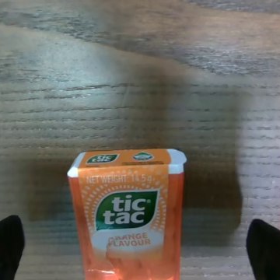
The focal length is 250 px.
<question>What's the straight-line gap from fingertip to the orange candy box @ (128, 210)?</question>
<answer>17 millimetres</answer>
